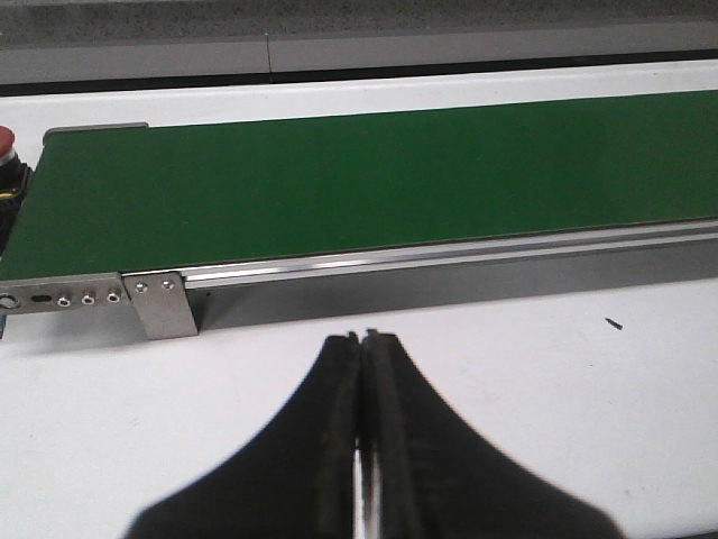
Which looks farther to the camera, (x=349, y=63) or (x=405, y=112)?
(x=349, y=63)

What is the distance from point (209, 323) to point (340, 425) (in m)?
0.329

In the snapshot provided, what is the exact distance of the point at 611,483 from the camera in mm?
325

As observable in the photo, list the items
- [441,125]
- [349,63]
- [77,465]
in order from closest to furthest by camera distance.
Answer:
[77,465]
[441,125]
[349,63]

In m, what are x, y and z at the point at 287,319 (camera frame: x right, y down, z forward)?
(-0.052, 0.054, 0.398)

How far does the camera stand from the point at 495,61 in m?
0.629

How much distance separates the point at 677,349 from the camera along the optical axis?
38.7 centimetres

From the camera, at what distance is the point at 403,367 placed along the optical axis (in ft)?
0.331

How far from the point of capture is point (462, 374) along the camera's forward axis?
371 mm

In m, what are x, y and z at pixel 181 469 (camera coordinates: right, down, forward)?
(-0.105, 0.132, 0.325)

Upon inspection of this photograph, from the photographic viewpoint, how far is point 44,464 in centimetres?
32.5

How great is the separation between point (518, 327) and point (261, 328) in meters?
0.184

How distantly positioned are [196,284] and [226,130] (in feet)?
0.469

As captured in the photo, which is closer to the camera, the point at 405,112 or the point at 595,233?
the point at 595,233

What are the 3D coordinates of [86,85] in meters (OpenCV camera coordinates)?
(-0.287, -0.167, 0.584)

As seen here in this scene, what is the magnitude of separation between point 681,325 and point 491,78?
34.2cm

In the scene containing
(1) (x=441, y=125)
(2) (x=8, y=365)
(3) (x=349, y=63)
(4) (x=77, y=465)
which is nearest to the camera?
(4) (x=77, y=465)

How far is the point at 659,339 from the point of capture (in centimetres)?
39.2

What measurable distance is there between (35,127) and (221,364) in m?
0.336

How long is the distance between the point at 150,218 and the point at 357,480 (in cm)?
25.8

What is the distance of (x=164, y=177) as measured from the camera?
0.395 meters

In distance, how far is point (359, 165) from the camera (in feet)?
1.343

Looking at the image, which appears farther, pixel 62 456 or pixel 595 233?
pixel 595 233
